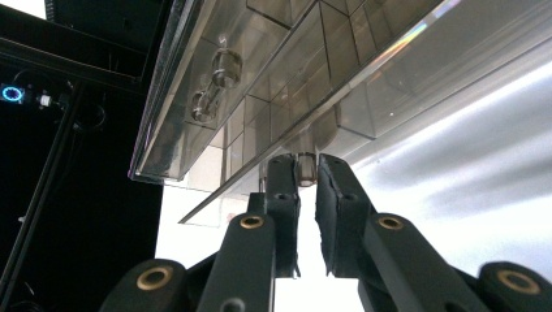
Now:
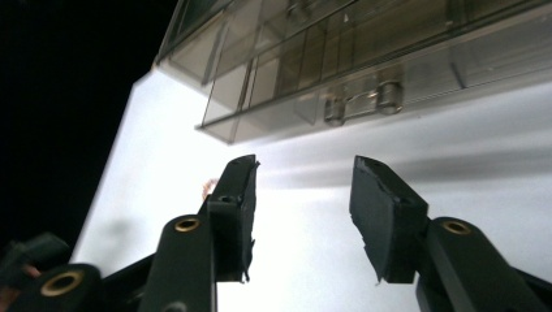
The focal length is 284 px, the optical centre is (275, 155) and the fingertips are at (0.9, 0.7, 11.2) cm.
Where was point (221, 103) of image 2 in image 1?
[205, 191]
